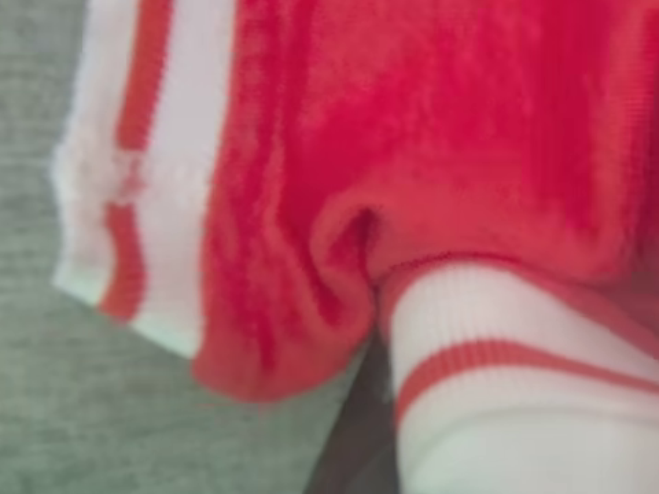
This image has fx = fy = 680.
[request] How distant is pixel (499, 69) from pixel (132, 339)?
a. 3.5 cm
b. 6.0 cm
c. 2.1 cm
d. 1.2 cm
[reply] b
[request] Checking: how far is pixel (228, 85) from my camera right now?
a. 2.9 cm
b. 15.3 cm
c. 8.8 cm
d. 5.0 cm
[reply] c
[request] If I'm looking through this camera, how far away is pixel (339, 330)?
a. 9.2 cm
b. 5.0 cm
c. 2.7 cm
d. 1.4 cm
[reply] a
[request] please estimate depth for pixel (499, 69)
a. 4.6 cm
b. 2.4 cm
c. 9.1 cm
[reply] c
